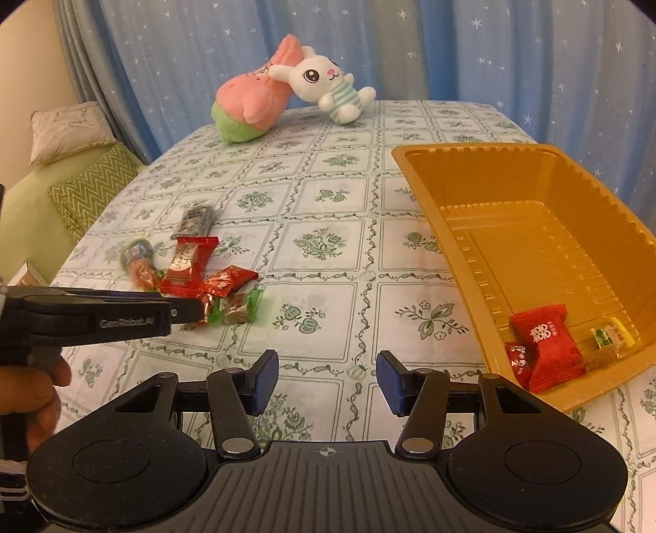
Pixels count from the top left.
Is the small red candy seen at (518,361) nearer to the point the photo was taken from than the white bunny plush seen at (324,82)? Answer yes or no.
yes
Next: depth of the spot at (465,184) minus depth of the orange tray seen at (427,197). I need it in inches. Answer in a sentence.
The front-to-back separation from the orange tray seen at (427,197) back to the spot at (465,184) is 2.9 in.
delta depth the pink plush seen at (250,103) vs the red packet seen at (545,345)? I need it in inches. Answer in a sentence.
The difference in camera distance, the pink plush seen at (250,103) minus the red packet seen at (545,345), is 11.2 in.
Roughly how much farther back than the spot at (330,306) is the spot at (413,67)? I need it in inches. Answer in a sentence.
In this image, the spot at (413,67) is behind the spot at (330,306) by roughly 12.5 in.
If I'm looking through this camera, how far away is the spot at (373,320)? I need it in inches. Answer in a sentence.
Along the camera's viewing axis, the spot at (373,320) is 8.7 in out.
